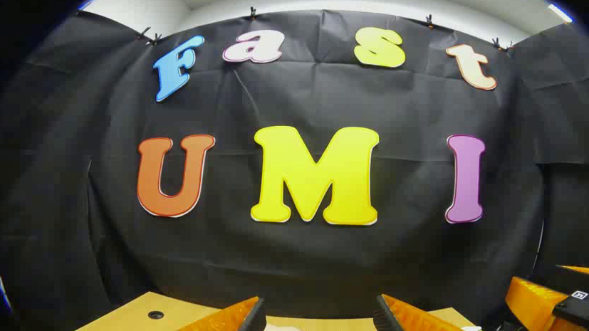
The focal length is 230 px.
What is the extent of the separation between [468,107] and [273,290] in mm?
919

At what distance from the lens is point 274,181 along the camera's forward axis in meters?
0.590

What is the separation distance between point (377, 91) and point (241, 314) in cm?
69.7

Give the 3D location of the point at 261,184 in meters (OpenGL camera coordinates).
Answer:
(-0.087, -0.056, -0.592)

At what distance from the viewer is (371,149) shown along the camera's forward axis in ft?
1.911

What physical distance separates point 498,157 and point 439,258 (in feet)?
1.465

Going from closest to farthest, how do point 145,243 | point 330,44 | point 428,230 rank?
point 428,230 → point 145,243 → point 330,44

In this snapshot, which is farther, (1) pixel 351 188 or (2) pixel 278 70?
(2) pixel 278 70

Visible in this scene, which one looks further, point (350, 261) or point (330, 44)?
point (330, 44)

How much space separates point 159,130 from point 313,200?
588 millimetres

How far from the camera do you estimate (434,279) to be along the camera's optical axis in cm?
48.2

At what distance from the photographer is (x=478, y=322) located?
1.314 feet

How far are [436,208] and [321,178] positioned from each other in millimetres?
340

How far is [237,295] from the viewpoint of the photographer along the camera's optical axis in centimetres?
53.5

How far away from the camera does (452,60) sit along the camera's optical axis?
63.7 centimetres

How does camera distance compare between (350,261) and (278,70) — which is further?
(278,70)

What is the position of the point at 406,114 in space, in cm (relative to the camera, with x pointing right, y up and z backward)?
(32.3, 18.7, -60.2)

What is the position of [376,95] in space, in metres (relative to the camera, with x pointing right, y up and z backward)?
(0.236, 0.252, -0.625)

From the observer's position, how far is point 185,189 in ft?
2.019

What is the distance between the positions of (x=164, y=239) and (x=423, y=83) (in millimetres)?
1005

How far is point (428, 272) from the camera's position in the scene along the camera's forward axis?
0.489 metres

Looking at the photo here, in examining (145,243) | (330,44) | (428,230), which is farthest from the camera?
(330,44)

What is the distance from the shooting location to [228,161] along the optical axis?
619 mm
